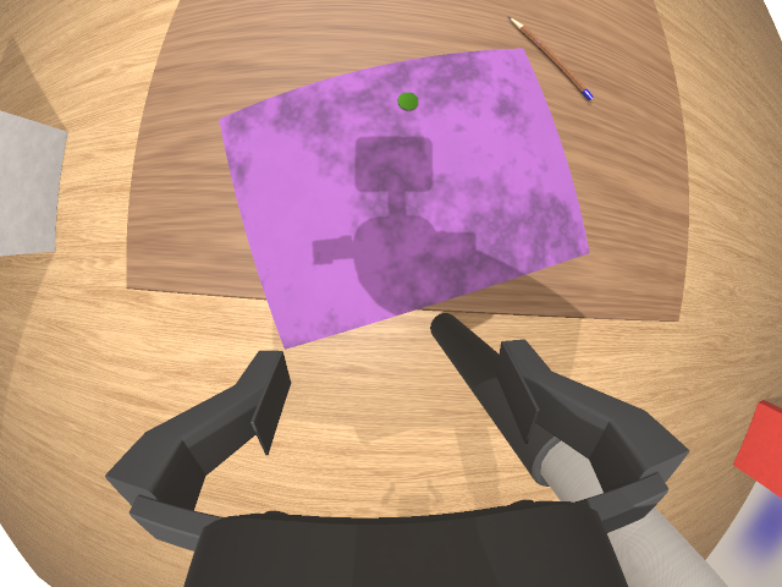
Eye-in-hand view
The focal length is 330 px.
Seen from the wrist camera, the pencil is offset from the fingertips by 18.7 centimeters to the right.
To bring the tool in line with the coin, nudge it right.
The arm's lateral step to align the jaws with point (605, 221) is 24.3 centimeters to the right.
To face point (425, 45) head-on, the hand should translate 4.1 centimeters to the right and 17.7 centimeters up.
